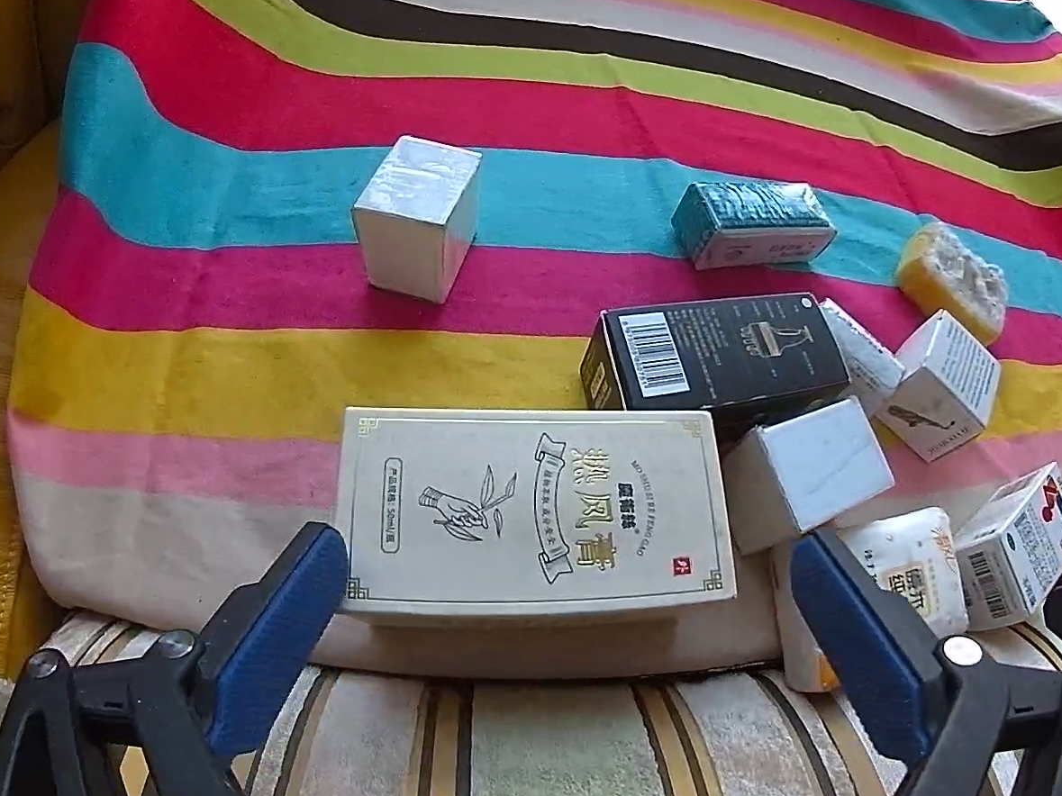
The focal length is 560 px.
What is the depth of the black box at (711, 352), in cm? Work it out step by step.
Real span ≈ 4.4 cm
Opposite edges: (707, 301), (719, 439)
Span in pixels = √((719 − 707)² + (439 − 301)²) = 139 px
Depth = focal length × real span ÷ span in pixels = 560 × 4.4 ÷ 139 = 17.7 cm
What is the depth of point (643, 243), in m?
0.23
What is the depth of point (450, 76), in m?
0.28
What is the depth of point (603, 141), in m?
0.27
